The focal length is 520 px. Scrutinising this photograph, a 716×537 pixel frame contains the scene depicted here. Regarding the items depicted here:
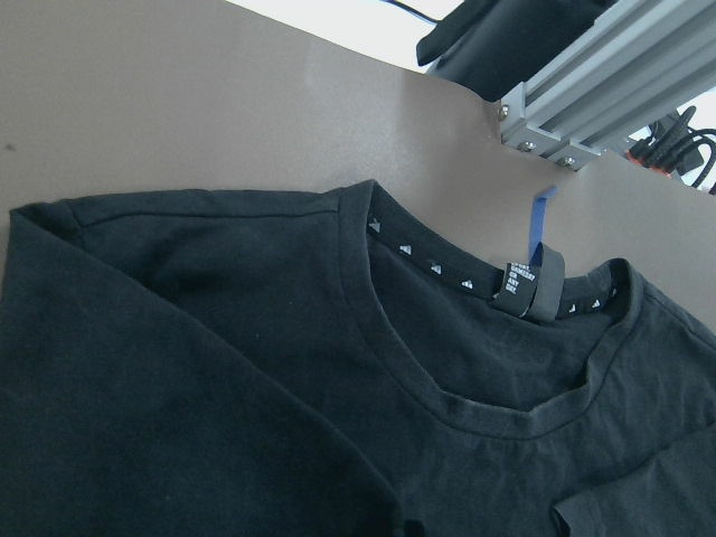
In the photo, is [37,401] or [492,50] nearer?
[37,401]

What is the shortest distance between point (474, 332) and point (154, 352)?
0.536 ft

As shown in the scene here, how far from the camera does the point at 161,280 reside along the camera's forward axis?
227mm

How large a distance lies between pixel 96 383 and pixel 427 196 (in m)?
0.19

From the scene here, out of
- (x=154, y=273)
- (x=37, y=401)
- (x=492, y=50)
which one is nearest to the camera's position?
(x=37, y=401)

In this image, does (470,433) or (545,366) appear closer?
(470,433)

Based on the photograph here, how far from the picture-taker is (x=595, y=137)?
319 mm

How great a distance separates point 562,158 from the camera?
0.34m

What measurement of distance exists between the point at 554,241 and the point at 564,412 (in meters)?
0.11

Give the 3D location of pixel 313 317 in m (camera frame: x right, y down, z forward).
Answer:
(-0.022, 0.022, 0.250)

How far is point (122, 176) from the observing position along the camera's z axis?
0.774ft

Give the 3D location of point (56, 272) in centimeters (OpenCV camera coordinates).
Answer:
(-12.1, 0.0, 20.8)

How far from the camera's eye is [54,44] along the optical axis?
0.24 metres

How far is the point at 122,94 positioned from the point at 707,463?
398mm

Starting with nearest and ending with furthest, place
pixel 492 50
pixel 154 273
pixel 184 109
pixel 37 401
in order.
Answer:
pixel 37 401 → pixel 154 273 → pixel 184 109 → pixel 492 50

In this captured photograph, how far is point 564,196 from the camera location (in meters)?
0.34

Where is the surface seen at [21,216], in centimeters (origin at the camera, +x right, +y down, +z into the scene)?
(-13.5, -2.2, 20.8)

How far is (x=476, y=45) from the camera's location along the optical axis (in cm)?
33.8

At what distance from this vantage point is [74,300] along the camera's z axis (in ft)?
0.68

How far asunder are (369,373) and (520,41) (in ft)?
0.72

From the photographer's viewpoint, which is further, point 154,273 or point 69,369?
point 154,273

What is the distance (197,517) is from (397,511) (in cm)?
8.5

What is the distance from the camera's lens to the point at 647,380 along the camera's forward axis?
326 mm
